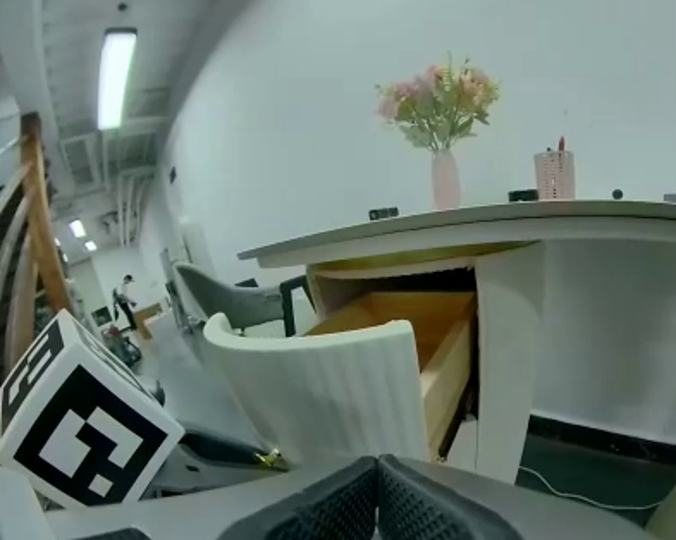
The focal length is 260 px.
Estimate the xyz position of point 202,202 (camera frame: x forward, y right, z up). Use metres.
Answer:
(2.231, -1.182, 0.617)

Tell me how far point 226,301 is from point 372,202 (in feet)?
2.040

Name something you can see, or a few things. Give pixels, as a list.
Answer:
- open drawer (336, 386)

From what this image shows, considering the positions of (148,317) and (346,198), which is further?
(148,317)

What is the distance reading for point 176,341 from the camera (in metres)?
3.092

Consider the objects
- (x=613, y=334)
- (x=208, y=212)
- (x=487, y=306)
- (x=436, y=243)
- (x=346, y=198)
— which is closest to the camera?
(x=436, y=243)

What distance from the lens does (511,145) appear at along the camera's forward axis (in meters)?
0.586

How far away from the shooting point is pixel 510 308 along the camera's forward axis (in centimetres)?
27.0

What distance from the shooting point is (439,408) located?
202 mm

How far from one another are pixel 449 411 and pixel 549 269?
22.60 inches

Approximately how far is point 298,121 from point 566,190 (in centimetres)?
108.7

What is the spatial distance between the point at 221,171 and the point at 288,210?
851mm

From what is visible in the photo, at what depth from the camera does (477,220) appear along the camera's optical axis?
16.3cm

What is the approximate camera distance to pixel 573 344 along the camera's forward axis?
0.526 m

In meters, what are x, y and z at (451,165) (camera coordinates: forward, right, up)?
(0.527, 0.235, 0.233)

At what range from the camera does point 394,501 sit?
7.1 cm

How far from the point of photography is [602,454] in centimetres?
42.9

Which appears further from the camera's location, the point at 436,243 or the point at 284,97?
the point at 284,97
